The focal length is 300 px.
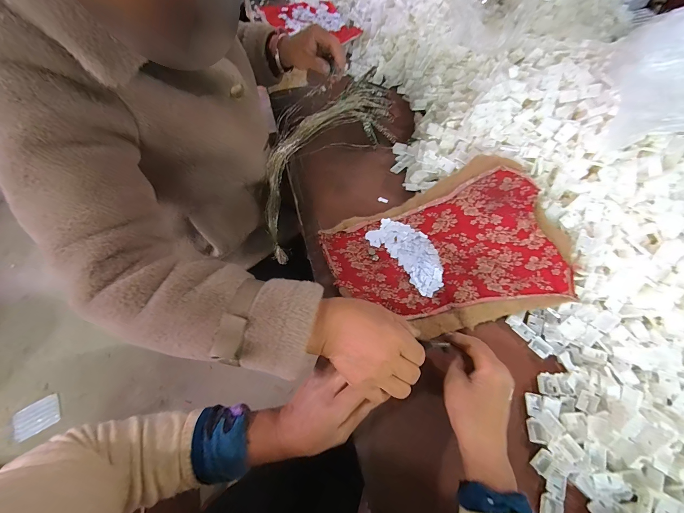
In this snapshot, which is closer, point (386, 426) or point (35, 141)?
point (35, 141)

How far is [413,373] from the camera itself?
30.6 cm

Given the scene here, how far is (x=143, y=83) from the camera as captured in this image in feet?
1.08

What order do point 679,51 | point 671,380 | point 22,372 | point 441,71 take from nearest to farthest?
1. point 679,51
2. point 671,380
3. point 441,71
4. point 22,372

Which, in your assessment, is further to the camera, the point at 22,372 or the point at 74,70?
the point at 22,372

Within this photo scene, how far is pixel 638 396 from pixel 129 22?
0.74 metres

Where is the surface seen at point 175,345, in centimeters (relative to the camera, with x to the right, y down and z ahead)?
(-16.5, 8.9, 30.2)

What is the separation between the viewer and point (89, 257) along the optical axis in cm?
28.4

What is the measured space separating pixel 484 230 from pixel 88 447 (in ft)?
1.79

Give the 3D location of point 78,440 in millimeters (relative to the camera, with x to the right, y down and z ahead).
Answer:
(-264, 184, 306)

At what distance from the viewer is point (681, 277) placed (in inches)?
15.37

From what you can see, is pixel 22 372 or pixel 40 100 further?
pixel 22 372

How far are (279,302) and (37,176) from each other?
251mm

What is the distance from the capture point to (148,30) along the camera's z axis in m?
0.39

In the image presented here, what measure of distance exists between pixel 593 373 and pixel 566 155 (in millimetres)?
319

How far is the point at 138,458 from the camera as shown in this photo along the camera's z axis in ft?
1.04

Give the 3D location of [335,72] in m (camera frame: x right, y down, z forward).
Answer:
(-0.012, -0.322, 0.534)

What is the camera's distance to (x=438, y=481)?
35.5 centimetres

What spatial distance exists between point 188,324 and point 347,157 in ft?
1.43

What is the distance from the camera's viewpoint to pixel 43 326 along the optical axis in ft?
3.64

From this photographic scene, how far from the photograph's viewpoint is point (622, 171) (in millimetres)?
435

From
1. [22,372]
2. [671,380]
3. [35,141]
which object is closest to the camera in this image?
[35,141]

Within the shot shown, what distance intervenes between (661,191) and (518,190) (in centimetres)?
17.9
